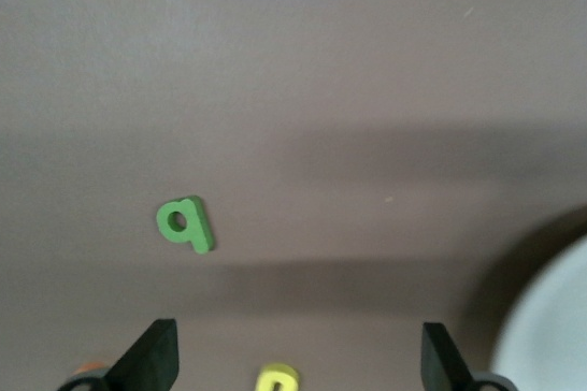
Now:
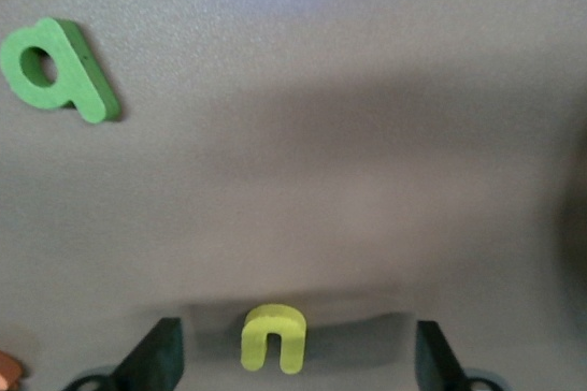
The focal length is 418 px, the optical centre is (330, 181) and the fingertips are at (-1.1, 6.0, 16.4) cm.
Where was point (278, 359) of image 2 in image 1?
out of view
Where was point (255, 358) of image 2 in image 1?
out of view
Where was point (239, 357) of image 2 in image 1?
out of view
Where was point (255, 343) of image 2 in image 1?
[266, 386]
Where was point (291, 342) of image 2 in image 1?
[289, 389]
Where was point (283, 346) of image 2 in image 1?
out of view
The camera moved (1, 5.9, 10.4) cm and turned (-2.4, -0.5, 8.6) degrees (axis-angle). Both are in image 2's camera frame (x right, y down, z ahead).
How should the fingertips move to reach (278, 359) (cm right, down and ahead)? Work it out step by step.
Match in image 1: out of view, so can't triangulate
Depth ≈ 16.1 cm
Right of the camera = (x - centre x) * depth / focal length = (278 - 330) * 16.1 / 418 = -2.0 cm
Down from the camera = (y - centre y) * depth / focal length = (359 - 181) * 16.1 / 418 = 6.9 cm
From the fingertips = (right, down, depth) - fingertips = (-2.0, 6.9, 16.1) - (-1.1, 6.0, 16.4) = (-0.9, 0.9, -0.3) cm
If I closed now, would that point be between the fingertips? yes
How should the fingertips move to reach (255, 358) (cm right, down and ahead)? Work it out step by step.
Match in image 1: out of view, so can't triangulate
Depth ≈ 15.2 cm
Right of the camera = (x - centre x) * depth / focal length = (255 - 330) * 15.2 / 418 = -2.7 cm
Down from the camera = (y - centre y) * depth / focal length = (358 - 181) * 15.2 / 418 = 6.4 cm
From the fingertips = (right, down, depth) - fingertips = (-2.7, 6.4, 15.2) - (-1.1, 6.0, 16.4) = (-1.6, 0.4, -1.2) cm
If I closed now, would that point be between the fingertips? yes
